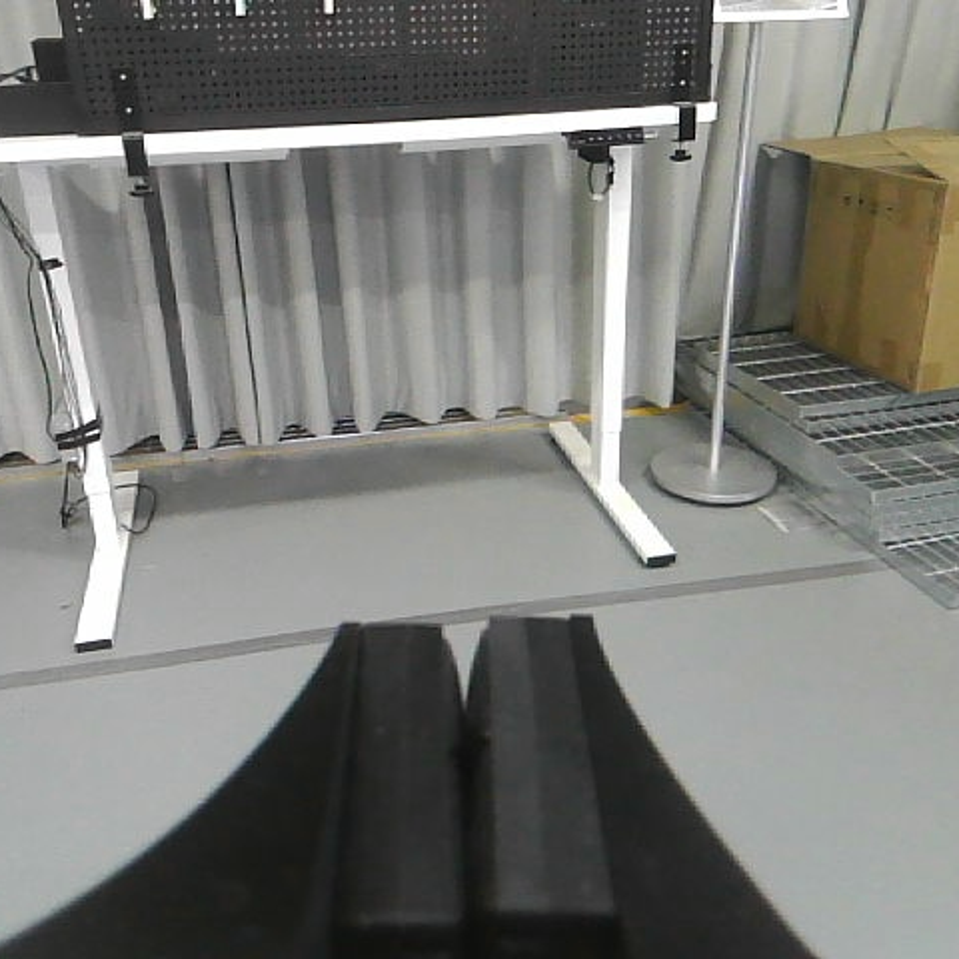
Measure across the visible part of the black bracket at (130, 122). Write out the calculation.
True size: about 17.8 cm
Edges: (121, 68), (144, 195)
Apparent size = sqrt((144 - 121)^2 + (195 - 68)^2) = 129 px
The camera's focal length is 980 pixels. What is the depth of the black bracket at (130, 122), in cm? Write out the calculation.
Depth = focal length * true size / apparent size = 980 * 17.8 / 129 = 135.2 cm
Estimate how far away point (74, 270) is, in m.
2.152
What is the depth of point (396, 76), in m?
1.503
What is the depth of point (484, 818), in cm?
8.8
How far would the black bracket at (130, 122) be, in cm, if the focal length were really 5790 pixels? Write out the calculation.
Depth = focal length * true size / apparent size = 5790 * 17.8 / 129 = 798.9 cm
